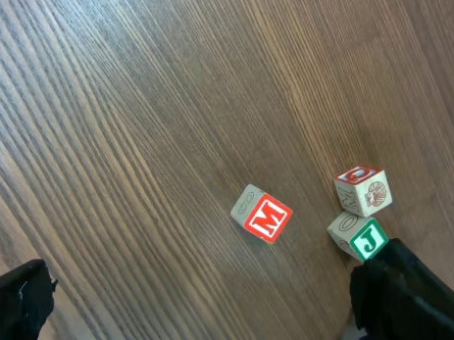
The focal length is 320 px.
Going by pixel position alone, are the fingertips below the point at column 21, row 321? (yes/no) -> No
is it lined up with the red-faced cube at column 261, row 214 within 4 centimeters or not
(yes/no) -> No
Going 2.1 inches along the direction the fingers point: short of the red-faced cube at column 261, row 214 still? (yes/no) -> Yes
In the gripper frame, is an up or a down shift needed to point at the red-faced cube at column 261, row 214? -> Down
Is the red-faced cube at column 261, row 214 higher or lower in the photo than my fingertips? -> Higher
